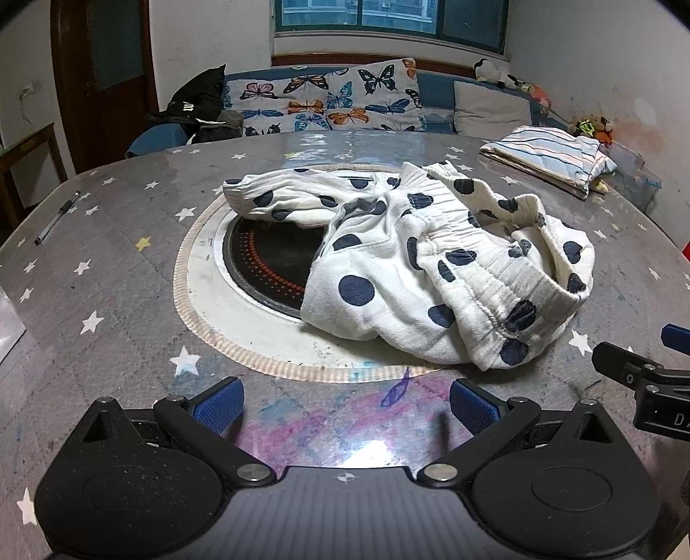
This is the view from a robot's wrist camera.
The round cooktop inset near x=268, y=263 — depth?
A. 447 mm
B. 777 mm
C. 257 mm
C
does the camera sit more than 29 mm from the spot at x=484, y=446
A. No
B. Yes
B
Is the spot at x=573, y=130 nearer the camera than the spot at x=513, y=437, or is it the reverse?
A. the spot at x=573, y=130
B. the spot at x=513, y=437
B
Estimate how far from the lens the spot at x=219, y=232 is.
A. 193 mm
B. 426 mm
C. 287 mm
C
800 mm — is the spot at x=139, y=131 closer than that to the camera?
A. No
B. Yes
A
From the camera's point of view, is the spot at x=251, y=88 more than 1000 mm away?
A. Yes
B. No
A
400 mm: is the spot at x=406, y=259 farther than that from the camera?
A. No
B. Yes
A
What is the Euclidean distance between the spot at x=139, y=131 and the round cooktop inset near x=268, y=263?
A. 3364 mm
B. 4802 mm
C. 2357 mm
C
